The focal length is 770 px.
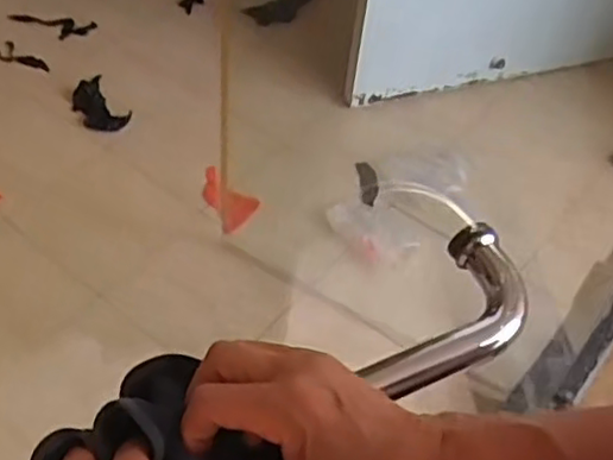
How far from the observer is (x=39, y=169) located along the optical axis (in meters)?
1.388

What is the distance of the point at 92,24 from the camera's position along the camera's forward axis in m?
1.518

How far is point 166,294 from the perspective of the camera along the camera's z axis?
4.171 ft

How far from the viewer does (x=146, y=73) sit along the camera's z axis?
148.0 centimetres

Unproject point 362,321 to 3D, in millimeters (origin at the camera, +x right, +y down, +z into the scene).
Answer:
(89, 147, 1274)

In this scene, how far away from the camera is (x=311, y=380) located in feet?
1.141

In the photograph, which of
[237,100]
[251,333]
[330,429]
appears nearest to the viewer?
[330,429]

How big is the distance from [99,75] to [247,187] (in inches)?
15.25

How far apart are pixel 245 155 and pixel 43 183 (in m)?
0.373

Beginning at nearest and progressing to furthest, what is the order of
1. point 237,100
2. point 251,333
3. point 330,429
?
point 330,429 → point 251,333 → point 237,100

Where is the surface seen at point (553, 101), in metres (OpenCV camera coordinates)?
(0.443, -0.234, 1.450)

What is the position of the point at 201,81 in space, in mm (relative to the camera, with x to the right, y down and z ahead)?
(-197, -279, 1430)

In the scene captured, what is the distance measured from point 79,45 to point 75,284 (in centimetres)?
52.5

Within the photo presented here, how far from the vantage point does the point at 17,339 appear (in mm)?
1204

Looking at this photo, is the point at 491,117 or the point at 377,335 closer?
the point at 377,335

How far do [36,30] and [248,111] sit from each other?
1.626 ft

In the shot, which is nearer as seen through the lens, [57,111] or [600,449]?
[600,449]

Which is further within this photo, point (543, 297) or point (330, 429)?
point (543, 297)

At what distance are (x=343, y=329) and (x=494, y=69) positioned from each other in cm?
56.1

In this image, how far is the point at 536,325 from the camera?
130.5 centimetres

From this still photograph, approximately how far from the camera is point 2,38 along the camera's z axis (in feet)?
4.902

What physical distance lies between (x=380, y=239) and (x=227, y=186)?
290 millimetres

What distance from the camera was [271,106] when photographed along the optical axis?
4.569 ft
